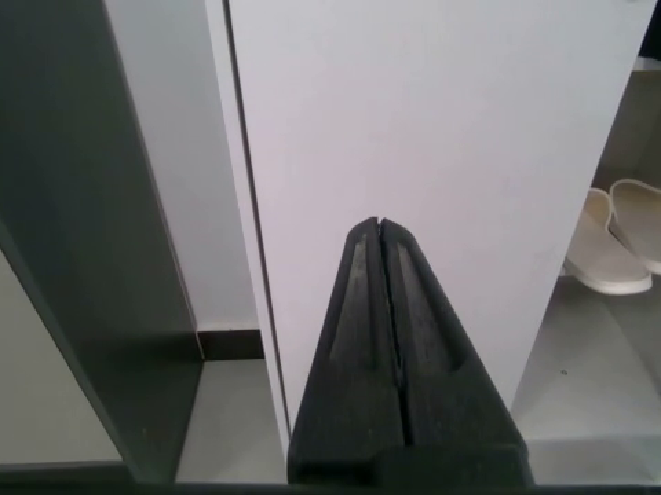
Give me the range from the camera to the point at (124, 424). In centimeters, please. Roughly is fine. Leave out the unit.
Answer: 50
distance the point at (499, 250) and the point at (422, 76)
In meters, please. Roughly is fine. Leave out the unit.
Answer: 0.15
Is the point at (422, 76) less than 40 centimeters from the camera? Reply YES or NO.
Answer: YES
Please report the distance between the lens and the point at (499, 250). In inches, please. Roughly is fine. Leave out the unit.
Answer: 14
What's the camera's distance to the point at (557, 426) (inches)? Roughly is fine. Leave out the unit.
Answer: 21
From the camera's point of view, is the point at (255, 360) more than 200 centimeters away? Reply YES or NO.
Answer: NO
